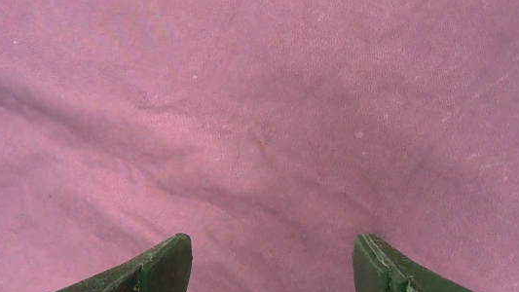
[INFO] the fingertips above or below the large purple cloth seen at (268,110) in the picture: below
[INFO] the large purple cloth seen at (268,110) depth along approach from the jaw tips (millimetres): 88
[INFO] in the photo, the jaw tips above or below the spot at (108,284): above
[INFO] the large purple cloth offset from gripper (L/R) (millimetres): left: 3
